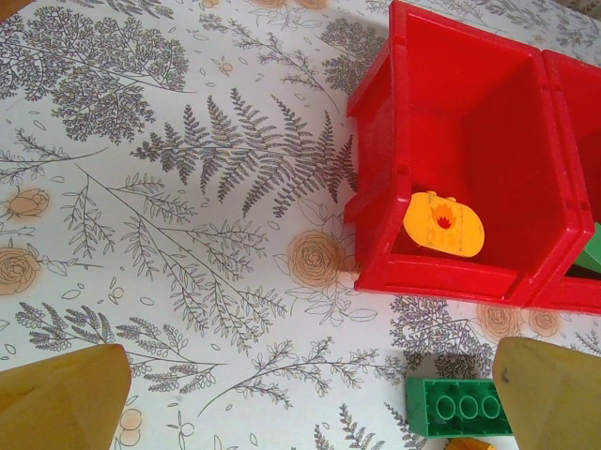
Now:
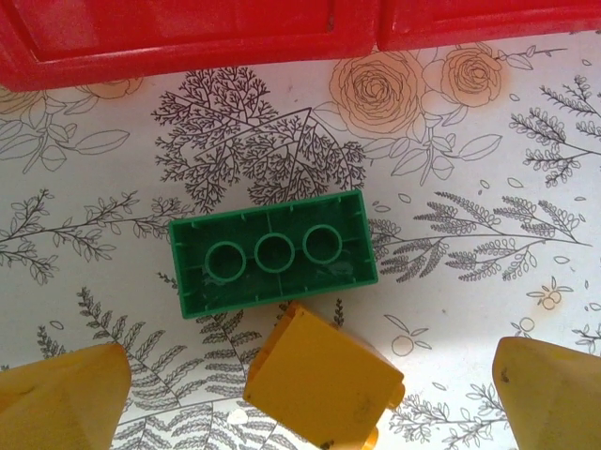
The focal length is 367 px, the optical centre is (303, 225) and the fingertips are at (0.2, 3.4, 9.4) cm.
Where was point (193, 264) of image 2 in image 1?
[428, 405]
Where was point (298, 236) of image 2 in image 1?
[479, 400]
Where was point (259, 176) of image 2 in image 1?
[440, 354]
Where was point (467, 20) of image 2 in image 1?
[564, 306]
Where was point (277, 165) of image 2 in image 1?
[449, 349]
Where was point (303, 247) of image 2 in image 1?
[482, 406]
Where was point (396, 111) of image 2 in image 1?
[508, 330]
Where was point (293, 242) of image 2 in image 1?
[477, 402]
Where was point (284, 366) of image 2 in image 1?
out of view
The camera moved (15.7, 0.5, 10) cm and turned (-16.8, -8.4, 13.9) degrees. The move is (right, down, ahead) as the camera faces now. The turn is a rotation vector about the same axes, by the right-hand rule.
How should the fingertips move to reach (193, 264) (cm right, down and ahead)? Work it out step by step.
Match in image 1: (428, 405)
Lens distortion: small
Corrected for the turn = (428, 405) rotated by (16.8, 8.4, -13.9) degrees = (505, 254)
Parallax in x = 505 - 193 = 312 px
Pixels from centre = 505 - 303 = 202 px
Depth = (focal length * move right - pixels from centre * move ahead) / parallax = (367 * 15.7 - 202 * 10) / 312 = (5761.9 - 2020) / 312 = 3741.9 / 312 = 12.0 cm
Right of the camera = (x - centre x) * depth / focal length = (193 - 303) * 12.0 / 367 = -3.6 cm
Down from the camera = (y - centre y) * depth / focal length = (264 - 225) * 12.0 / 367 = 1.3 cm
From the fingertips = (right, down, depth) - fingertips = (-3.6, 1.3, 12.0) - (0.2, 3.4, 9.4) = (-3.8, -2.1, 2.6) cm
Between the fingers? no
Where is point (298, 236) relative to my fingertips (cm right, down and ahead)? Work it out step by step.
Match in image 1: (479, 400)
Lens distortion: small
Corrected for the turn = (479, 400) rotated by (16.8, 8.4, -13.9) degrees = (559, 239)
Parallax in x = 559 - 298 = 261 px
Pixels from centre = 559 - 303 = 256 px
Depth = (focal length * move right - pixels from centre * move ahead) / parallax = (367 * 15.7 - 256 * 10) / 261 = (5761.9 - 2560) / 261 = 3201.9 / 261 = 12.3 cm
Right of the camera = (x - centre x) * depth / focal length = (298 - 303) * 12.3 / 367 = -0.2 cm
Down from the camera = (y - centre y) * depth / focal length = (236 - 225) * 12.3 / 367 = 0.4 cm
From the fingertips = (right, down, depth) - fingertips = (-0.2, 0.4, 12.3) - (0.2, 3.4, 9.4) = (-0.4, -3.0, 2.9) cm
Between the fingers? no
